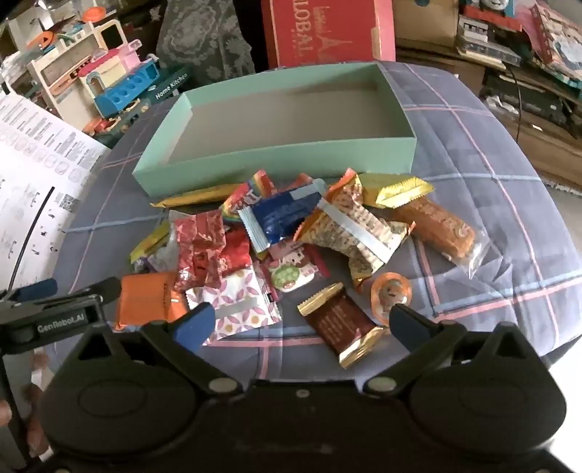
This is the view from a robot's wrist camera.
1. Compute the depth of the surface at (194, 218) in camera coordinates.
11.2 inches.
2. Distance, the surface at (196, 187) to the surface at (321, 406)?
14.2 inches.
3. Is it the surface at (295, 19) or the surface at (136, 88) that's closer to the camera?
The surface at (295, 19).
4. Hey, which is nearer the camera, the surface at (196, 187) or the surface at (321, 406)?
The surface at (321, 406).
